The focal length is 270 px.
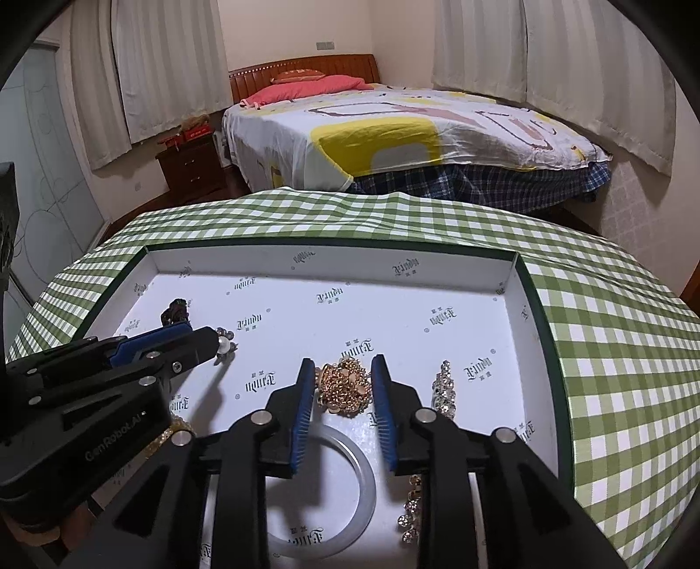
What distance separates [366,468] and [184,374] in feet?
0.423

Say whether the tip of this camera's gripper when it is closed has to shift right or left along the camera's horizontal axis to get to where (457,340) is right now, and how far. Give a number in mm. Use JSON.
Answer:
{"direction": "right", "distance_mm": 69}

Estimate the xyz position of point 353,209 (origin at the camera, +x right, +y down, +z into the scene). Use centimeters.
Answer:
(1.5, -11.1, 31.4)

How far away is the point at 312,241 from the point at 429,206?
0.201 m

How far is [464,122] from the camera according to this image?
0.420 meters

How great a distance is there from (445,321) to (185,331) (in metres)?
0.162

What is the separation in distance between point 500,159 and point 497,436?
1.981ft

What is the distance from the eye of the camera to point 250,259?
0.667 ft

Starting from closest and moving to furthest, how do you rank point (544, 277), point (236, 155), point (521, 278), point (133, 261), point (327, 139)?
1. point (521, 278)
2. point (544, 277)
3. point (133, 261)
4. point (327, 139)
5. point (236, 155)

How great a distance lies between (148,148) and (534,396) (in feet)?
8.551

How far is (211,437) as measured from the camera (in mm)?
71

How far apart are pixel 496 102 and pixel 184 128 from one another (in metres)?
2.138

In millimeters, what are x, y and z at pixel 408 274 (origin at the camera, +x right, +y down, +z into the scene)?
(47, -18, 182)

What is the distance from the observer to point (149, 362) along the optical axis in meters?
0.083

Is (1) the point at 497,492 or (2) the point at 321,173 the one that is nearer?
(1) the point at 497,492

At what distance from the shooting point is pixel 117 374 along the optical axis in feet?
0.225

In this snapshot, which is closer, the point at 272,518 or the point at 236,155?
the point at 272,518

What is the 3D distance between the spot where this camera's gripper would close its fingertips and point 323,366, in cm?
2.1

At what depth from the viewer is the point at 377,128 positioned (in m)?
0.342

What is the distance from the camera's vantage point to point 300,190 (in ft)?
1.184

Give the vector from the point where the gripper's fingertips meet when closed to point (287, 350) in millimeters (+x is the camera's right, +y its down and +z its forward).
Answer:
(-34, -6, 31)

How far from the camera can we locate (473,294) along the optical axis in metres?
0.174

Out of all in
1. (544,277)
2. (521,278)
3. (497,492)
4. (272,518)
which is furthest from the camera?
(544,277)

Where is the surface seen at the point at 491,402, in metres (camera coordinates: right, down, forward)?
(0.081, 0.055, 0.121)

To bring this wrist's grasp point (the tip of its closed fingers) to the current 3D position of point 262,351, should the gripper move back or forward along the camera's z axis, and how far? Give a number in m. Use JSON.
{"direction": "forward", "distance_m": 0.032}

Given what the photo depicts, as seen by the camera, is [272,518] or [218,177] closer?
[272,518]

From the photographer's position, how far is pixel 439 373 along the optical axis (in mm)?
135
